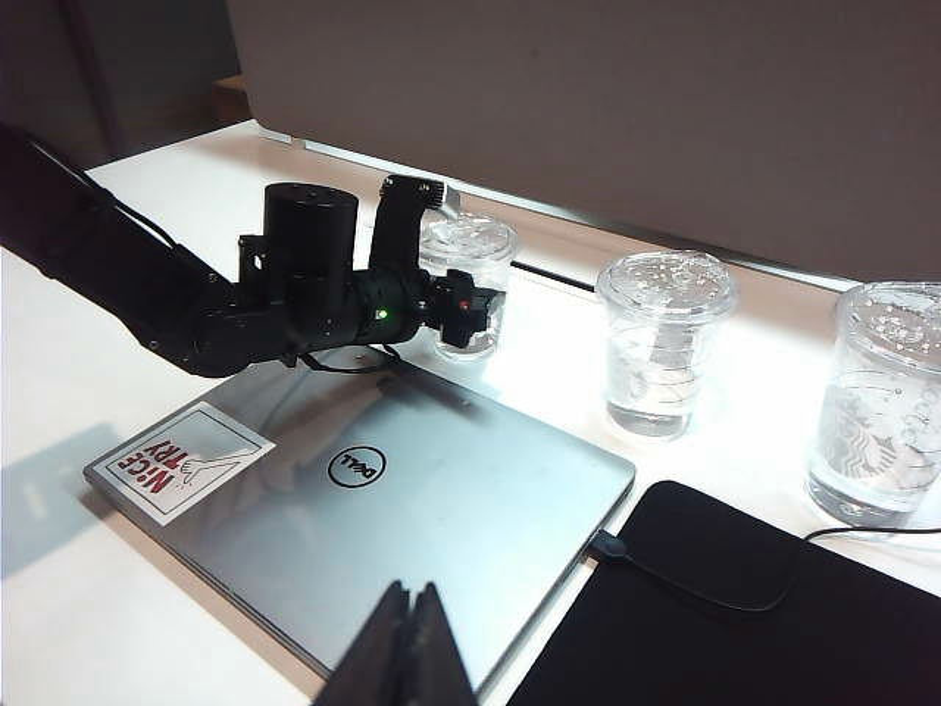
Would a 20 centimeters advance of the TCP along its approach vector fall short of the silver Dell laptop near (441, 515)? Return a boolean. True
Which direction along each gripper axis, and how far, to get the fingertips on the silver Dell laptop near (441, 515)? 2.0 centimeters to the left; 23.4 centimeters down; 24.9 centimeters forward
